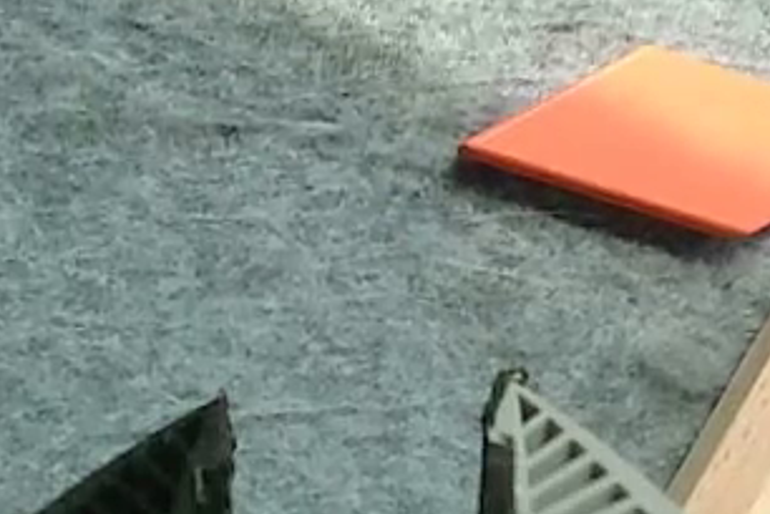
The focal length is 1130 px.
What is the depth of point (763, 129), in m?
0.18
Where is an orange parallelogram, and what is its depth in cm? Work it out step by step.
Pixel: (668, 134)
Edge pixels: (665, 217), (712, 63)
Apparent size = √((712 − 665)² + (217 − 63)²) = 161 px
Actual size ≈ 2.6 cm
Depth = focal length × actual size ÷ apparent size = 1130 × 2.6 ÷ 161 = 18.2 cm
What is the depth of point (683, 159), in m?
0.18
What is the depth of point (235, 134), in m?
0.19
